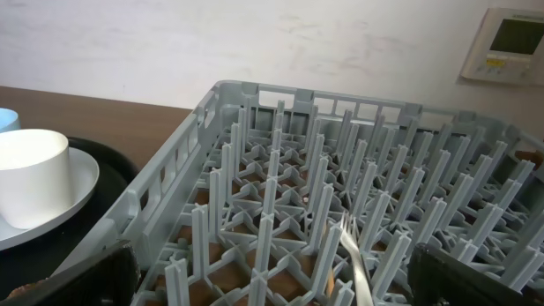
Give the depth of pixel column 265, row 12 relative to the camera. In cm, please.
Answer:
about 52.5 cm
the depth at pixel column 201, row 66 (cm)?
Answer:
about 58.1 cm
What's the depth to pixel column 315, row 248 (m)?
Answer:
about 0.298 m
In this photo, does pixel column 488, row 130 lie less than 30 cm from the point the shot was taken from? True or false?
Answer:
false
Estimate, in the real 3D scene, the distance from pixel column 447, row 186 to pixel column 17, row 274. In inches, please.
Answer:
about 20.6 in
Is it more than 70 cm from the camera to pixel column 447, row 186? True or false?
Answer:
false
